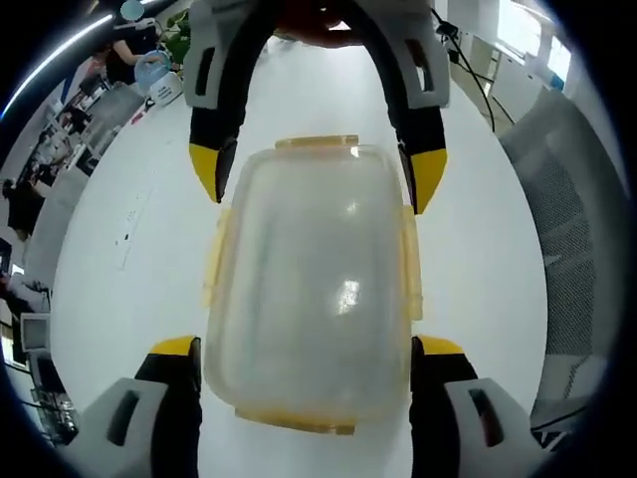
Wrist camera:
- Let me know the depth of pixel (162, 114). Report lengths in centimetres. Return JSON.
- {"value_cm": 41.4}
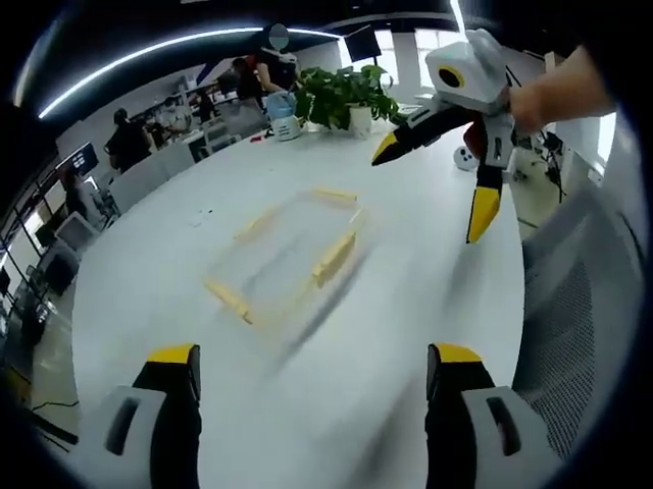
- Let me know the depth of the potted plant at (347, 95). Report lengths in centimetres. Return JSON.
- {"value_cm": 57.1}
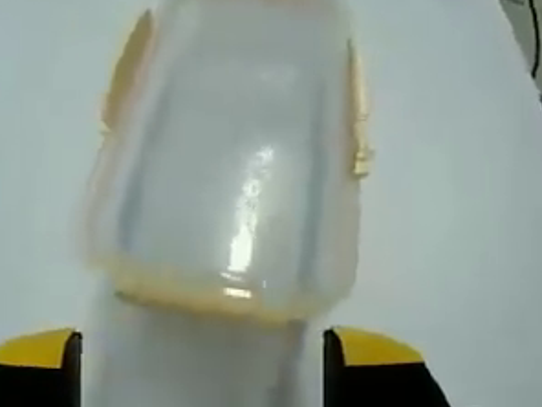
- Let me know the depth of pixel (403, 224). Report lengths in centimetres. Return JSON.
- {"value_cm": 22.8}
